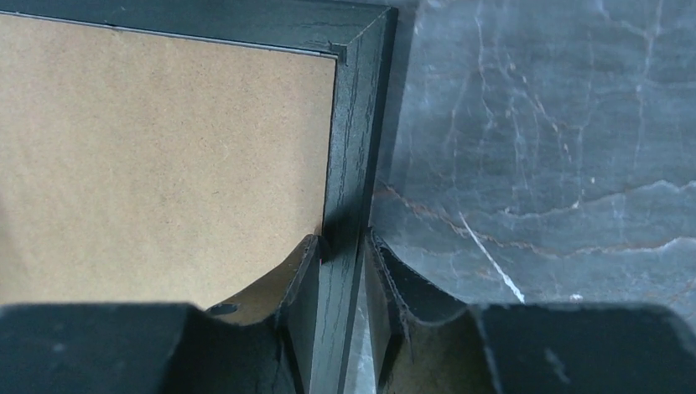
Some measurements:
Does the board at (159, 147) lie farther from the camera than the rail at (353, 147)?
yes
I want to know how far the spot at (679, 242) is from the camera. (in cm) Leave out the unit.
12.2
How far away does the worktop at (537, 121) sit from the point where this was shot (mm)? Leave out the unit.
119
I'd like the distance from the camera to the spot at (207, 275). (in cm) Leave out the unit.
19.1
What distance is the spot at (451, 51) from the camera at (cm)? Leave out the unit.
11.8
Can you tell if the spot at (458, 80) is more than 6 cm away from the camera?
yes
